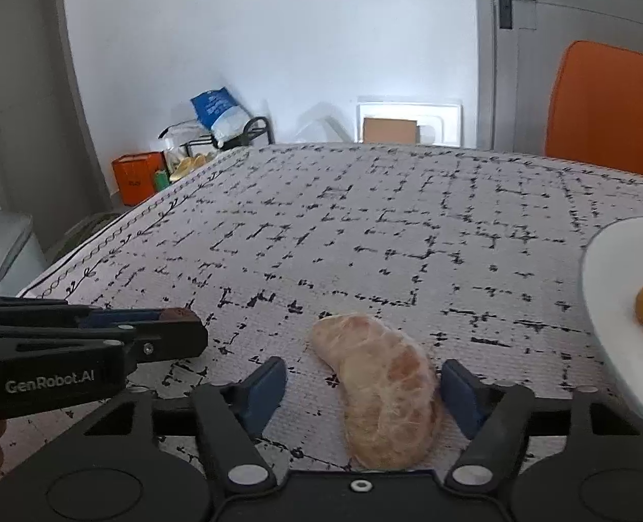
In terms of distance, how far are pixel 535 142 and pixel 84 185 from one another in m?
2.72

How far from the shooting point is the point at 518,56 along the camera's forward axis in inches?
47.28

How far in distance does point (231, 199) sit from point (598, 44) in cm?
67.6

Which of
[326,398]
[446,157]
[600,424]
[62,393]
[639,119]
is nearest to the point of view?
[600,424]

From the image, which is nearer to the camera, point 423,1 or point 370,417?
point 370,417

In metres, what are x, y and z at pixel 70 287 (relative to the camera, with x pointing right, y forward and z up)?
(-0.217, 0.278, -0.021)

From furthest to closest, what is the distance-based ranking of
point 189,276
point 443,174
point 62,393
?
point 443,174
point 189,276
point 62,393

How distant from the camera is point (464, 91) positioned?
139.5 centimetres

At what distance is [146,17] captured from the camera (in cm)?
173.0

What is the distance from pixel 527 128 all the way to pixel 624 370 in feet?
5.11

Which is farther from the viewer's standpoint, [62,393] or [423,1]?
[423,1]

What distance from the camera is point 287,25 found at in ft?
5.02

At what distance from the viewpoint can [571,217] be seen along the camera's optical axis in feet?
0.85

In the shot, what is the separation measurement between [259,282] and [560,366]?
0.590 ft

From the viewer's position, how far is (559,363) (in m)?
0.15

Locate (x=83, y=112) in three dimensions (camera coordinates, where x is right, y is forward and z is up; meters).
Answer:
(-1.638, 2.081, 1.005)

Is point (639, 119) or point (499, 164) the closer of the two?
point (499, 164)

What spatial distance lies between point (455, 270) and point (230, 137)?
1.72 metres

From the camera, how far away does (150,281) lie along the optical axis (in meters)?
0.26

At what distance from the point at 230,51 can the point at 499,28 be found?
1.27 metres

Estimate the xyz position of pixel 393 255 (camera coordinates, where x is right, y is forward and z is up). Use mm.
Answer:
(46, 243, 4)

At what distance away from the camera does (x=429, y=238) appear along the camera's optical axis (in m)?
0.25

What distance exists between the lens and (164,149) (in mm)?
1912
